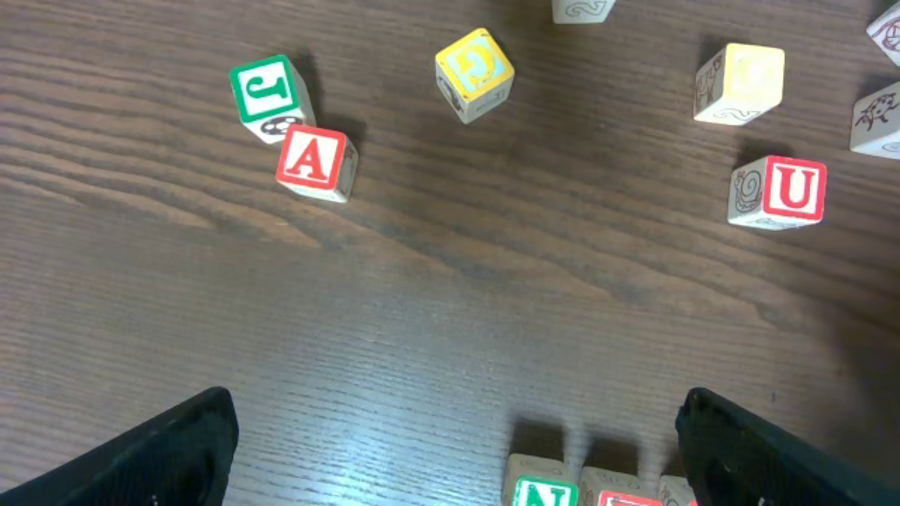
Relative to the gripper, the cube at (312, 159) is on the left.
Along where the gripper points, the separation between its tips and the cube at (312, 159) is 15 cm.
